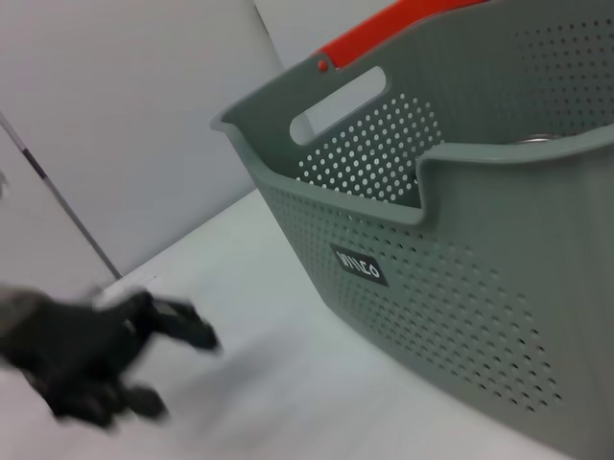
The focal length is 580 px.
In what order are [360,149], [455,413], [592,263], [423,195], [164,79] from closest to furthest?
[592,263] → [423,195] → [455,413] → [360,149] → [164,79]

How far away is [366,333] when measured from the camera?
44.8cm

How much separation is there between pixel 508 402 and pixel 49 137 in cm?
67.9

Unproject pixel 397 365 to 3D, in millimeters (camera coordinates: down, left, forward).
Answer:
(98, -62, 427)

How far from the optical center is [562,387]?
10.40 inches

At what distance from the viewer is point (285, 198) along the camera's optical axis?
0.408 m

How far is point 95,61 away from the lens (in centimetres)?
77.4

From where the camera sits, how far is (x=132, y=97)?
0.807 m

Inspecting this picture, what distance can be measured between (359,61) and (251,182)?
1.381 ft

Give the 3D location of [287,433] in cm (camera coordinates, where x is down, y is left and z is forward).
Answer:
(14.5, 1.8, 41.9)

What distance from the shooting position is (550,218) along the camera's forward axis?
0.203 metres

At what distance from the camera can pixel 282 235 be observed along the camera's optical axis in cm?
70.3

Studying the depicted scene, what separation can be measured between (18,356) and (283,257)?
1.056ft

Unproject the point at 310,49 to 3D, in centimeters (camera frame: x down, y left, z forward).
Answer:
(-25.2, 0.4, 80.6)

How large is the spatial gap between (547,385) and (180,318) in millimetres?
263

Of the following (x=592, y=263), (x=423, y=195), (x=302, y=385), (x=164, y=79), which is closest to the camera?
(x=592, y=263)

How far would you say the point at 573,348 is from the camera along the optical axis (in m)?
0.241

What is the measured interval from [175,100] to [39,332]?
20.32 inches

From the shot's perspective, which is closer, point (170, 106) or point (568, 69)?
point (568, 69)

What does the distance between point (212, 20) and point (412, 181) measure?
432mm

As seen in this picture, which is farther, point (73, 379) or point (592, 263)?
point (73, 379)

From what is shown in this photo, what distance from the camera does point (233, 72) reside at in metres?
0.865

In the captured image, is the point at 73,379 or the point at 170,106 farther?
the point at 170,106
